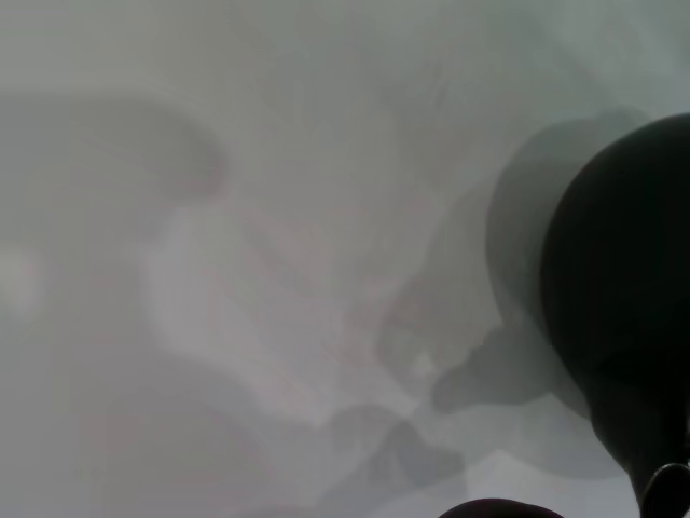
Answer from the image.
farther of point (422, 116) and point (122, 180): Point (422, 116)
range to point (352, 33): 0.279 metres
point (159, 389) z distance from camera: 0.223 metres
